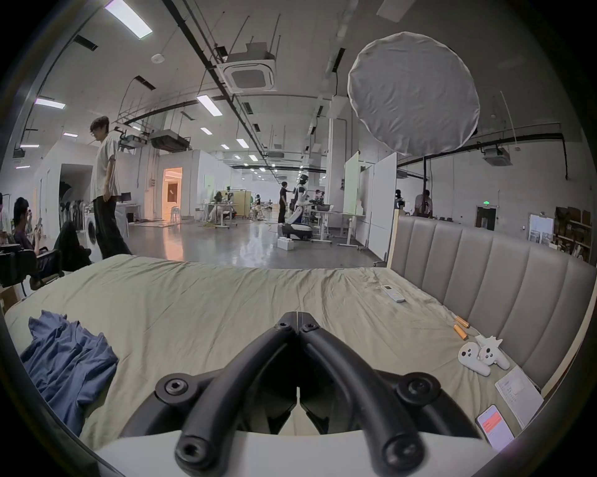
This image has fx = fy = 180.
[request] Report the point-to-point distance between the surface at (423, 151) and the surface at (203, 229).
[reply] 5.40 meters
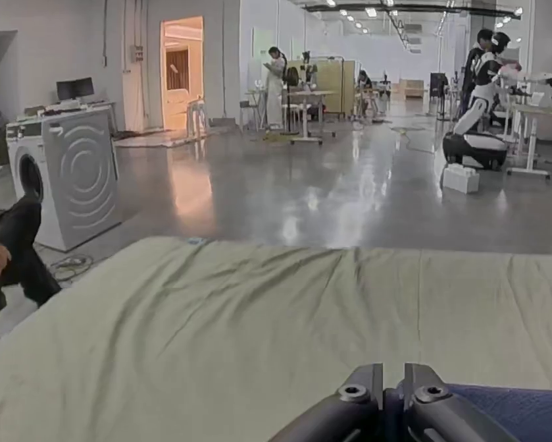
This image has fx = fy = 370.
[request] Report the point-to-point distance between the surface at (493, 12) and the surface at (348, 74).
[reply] 3.02 meters
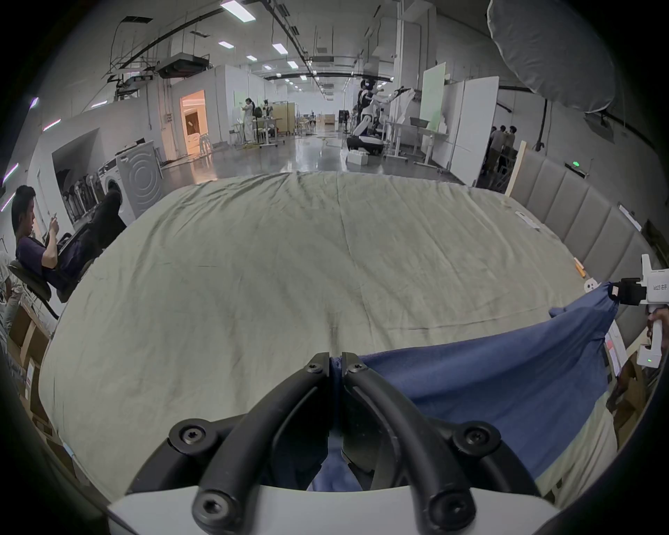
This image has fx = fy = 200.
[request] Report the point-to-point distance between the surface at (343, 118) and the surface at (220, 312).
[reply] 6.98 meters
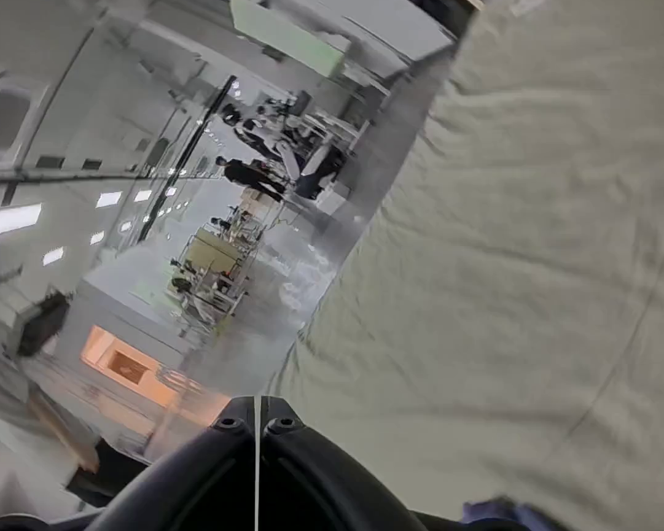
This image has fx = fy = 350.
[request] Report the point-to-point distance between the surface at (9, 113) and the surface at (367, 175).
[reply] 3.43 meters
